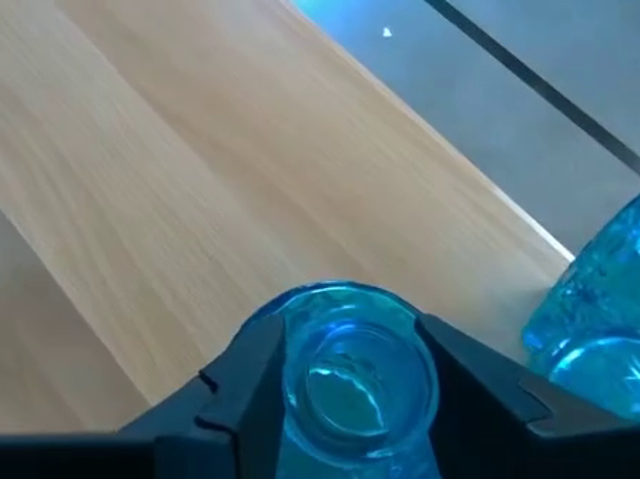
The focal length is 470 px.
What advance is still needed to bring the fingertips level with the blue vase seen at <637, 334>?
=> Approx. 1.0 inches.
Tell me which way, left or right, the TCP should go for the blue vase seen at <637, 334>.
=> Right.
